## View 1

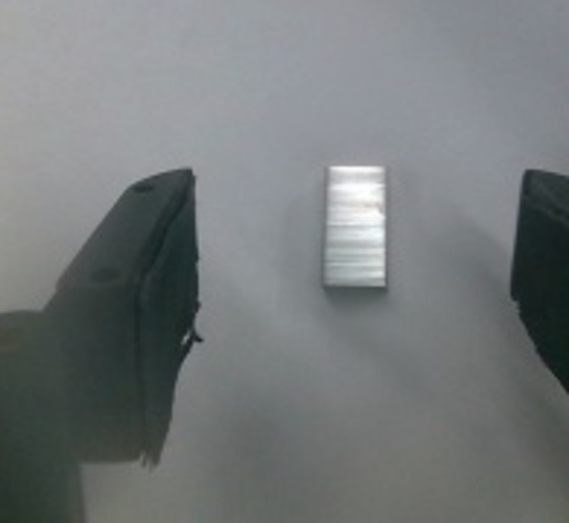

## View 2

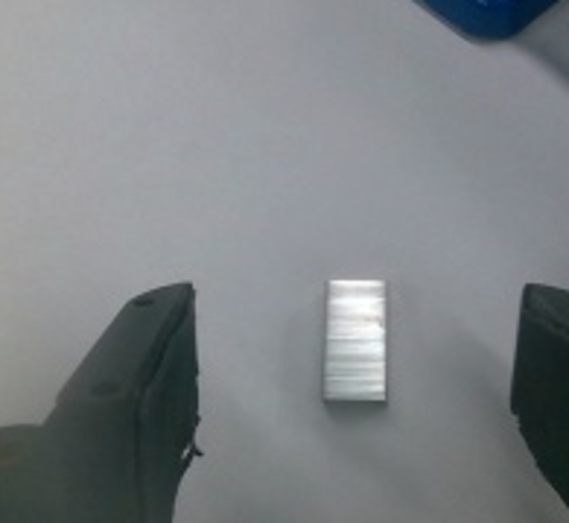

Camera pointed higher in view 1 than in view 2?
no
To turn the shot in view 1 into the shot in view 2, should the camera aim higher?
yes
